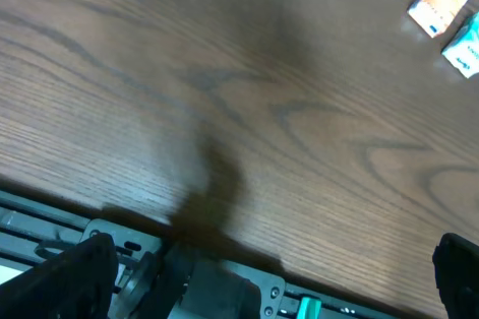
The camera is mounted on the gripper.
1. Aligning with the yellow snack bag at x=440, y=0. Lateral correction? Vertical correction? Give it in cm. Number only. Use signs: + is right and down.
[+21.8, -4.5]
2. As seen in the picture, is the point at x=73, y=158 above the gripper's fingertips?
yes
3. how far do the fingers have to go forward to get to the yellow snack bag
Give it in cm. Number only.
38.9
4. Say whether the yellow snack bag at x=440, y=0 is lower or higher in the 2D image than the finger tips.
higher
